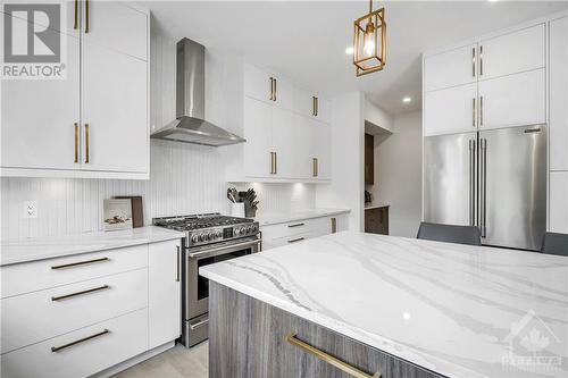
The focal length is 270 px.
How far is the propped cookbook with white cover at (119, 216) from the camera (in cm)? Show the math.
Opposite edges: (117, 198), (117, 230)
Real size ≈ 25.1 cm
Apparent size = 230 - 198 = 32 px
Depth = focal length * real size / apparent size = 270 * 25.1 / 32 = 211.8 cm
